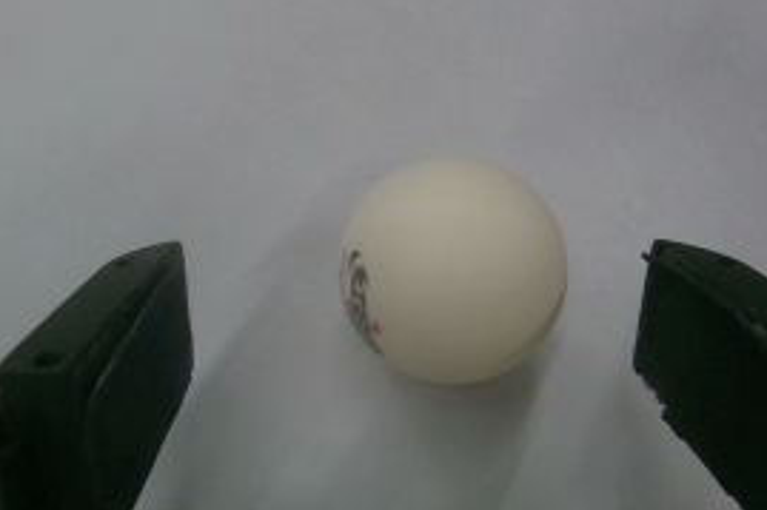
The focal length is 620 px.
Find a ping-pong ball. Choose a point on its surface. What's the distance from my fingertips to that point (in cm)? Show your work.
Where the fingertips would meet: pixel (403, 280), depth ≈ 11.4 cm
Ping-pong ball: pixel (454, 274), depth ≈ 9.4 cm
Forward = object depth - fingertip depth = 9.4 - 11.4 = -2.0 cm
Right of the fingertips ≈ 0.6 cm
Down from the fingertips ≈ -0.2 cm
Straight-line distance = √(forward² + right² + down²) = √((-2.0)² + 0.6² + (-0.2)²) = 2.1 cm
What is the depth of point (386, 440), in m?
0.113
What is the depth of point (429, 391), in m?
0.119
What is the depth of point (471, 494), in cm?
10.9
